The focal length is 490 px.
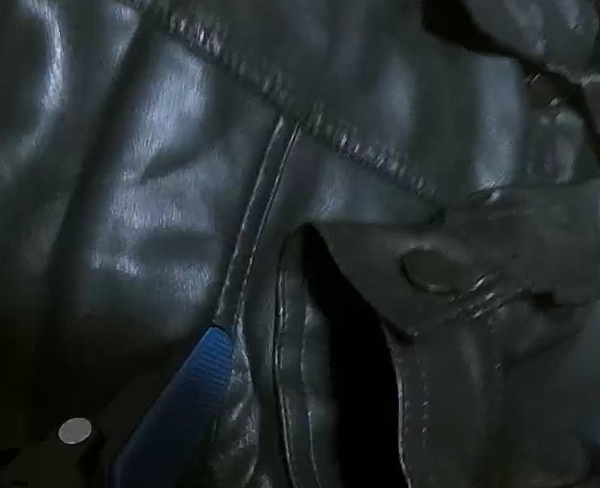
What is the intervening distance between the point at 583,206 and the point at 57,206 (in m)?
0.198

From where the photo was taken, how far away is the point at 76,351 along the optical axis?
0.338 feet

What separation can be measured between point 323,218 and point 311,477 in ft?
0.242

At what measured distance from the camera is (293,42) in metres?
0.138

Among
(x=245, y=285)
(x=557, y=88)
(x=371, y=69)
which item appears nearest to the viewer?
(x=245, y=285)

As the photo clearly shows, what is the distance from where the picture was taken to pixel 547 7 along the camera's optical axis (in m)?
0.216

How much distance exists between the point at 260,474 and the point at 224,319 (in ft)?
0.137

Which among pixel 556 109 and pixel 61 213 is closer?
pixel 61 213

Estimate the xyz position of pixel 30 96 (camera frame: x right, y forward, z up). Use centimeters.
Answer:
(-6.3, 9.5, 3.0)

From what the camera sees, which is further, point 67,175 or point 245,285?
point 245,285

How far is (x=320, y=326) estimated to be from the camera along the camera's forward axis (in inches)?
5.38

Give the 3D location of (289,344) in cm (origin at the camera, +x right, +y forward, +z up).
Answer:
(-0.4, 13.2, -2.7)

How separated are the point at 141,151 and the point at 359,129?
0.071 meters

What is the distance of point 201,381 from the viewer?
0.102 m

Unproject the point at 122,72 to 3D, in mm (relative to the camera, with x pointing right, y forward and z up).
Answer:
(-45, 108, 39)

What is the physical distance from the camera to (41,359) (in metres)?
0.098

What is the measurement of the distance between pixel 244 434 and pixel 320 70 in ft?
0.348

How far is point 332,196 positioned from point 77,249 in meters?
0.075

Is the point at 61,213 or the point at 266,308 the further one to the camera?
the point at 266,308

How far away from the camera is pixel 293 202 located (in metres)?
0.137

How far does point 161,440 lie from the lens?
0.085 meters

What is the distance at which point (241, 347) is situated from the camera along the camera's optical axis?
12.5cm

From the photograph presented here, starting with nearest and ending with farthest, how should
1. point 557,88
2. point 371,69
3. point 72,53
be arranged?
point 72,53, point 371,69, point 557,88
